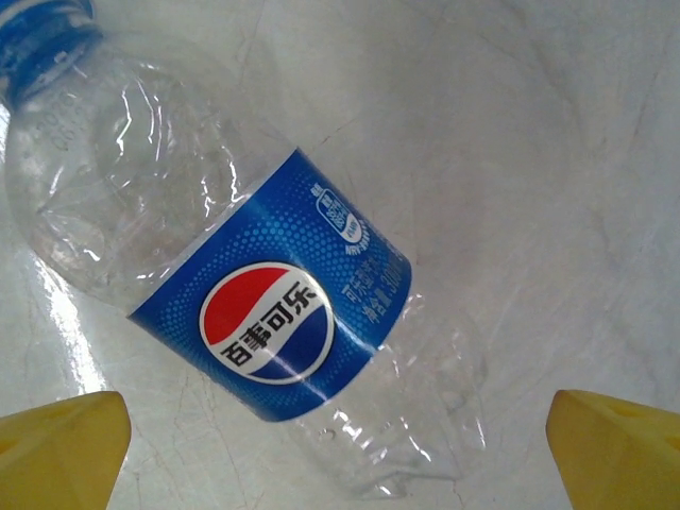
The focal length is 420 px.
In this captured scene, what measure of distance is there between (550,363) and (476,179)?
98 millimetres

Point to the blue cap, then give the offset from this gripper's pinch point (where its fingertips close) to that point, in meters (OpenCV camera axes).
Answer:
(43,37), offset (-0.071, -0.088, 0.007)

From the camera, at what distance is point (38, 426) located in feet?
0.239

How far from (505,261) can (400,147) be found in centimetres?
6.5

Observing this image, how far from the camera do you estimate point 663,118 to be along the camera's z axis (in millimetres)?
162

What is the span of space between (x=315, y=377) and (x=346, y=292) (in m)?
0.019

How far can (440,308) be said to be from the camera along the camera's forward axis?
0.535 ft

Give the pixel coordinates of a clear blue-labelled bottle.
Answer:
[266,308]

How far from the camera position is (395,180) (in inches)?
5.58

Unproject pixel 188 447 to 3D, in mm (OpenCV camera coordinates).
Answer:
(-54, 71, 153)

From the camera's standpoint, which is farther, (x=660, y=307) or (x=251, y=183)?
(x=660, y=307)

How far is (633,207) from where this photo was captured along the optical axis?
0.173 metres

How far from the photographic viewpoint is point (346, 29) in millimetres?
123

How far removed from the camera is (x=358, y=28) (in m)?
0.124

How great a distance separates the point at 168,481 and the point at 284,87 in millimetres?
146

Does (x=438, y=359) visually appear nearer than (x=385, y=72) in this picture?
No

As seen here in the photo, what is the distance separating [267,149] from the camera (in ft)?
0.418

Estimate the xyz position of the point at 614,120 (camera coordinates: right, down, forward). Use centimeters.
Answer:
(10.7, -5.2, 15.7)
